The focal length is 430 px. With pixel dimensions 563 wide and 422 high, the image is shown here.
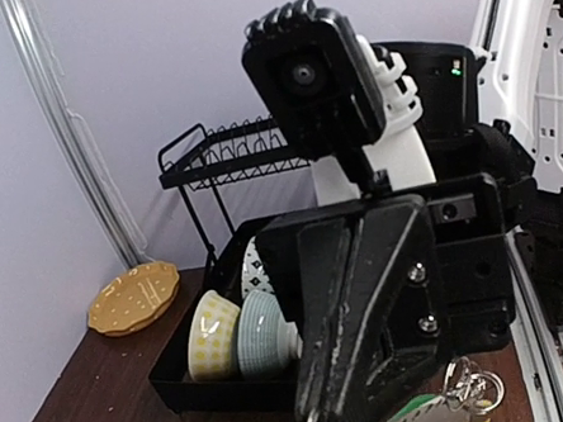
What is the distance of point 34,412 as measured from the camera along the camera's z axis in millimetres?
562

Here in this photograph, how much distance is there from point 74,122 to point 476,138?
2.482 feet

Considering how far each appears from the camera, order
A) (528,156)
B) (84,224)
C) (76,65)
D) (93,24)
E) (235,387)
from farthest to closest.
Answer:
(84,224), (76,65), (93,24), (235,387), (528,156)

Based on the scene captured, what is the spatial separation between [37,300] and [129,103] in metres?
0.381

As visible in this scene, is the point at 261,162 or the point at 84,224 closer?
the point at 261,162

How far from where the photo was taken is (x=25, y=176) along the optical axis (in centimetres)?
66.9

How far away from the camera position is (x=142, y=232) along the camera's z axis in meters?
0.869

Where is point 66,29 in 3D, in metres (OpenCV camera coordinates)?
(-0.396, -0.334, 0.673)

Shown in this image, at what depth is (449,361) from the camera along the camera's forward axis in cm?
14.6

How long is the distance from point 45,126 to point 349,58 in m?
0.781

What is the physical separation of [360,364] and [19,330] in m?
0.675

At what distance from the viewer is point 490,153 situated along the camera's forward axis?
23.4cm

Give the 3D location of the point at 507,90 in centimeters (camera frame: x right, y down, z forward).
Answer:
(15.4, -8.5, 25.7)

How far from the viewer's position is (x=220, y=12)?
0.614 metres

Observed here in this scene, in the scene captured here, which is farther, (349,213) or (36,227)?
(36,227)

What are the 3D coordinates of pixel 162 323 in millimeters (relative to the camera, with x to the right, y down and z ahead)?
(-200, 185, 677)

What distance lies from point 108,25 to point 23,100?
0.212m

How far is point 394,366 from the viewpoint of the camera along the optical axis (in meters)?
0.129

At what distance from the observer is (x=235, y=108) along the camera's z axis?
27.22 inches

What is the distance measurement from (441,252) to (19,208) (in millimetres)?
712

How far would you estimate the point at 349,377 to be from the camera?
102mm

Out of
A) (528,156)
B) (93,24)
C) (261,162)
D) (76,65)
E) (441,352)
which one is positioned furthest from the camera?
(76,65)

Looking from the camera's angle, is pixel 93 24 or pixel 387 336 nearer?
pixel 387 336
